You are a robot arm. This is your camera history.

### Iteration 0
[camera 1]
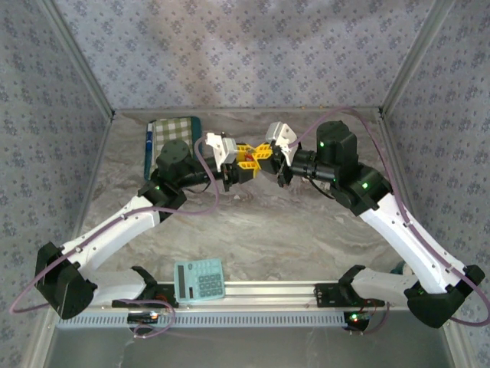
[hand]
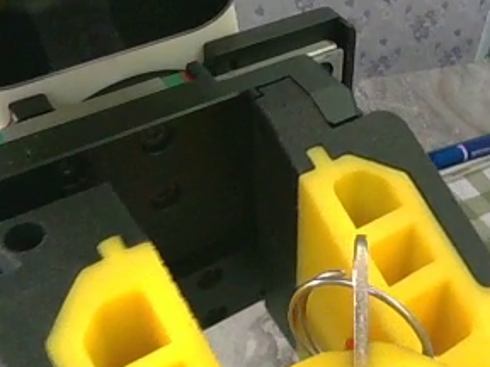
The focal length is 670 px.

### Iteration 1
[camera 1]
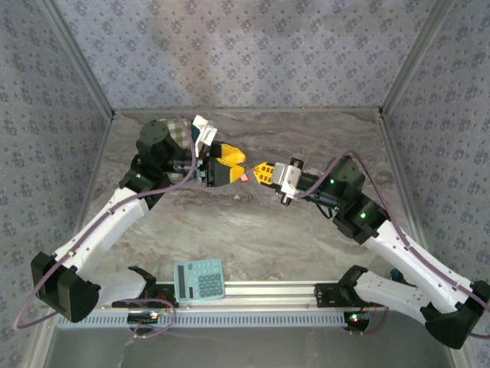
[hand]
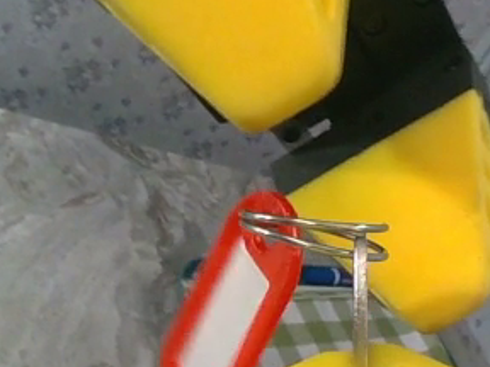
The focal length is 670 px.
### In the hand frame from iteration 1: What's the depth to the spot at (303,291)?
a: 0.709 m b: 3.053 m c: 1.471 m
a

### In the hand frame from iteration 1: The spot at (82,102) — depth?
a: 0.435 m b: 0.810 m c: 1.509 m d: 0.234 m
b

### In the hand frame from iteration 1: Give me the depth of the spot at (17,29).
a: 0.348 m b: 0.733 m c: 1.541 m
b

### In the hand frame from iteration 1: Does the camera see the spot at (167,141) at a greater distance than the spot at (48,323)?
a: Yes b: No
a

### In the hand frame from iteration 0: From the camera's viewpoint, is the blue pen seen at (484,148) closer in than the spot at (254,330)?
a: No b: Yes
a

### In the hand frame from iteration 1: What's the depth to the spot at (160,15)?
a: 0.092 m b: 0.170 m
a

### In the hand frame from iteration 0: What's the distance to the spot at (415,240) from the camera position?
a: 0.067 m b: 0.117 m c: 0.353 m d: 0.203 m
b

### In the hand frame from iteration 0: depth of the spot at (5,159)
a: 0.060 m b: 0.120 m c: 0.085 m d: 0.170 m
b

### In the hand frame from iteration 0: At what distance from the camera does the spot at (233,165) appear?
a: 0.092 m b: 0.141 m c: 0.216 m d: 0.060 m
b

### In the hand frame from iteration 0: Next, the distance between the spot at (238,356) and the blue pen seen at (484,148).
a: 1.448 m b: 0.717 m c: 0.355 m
c

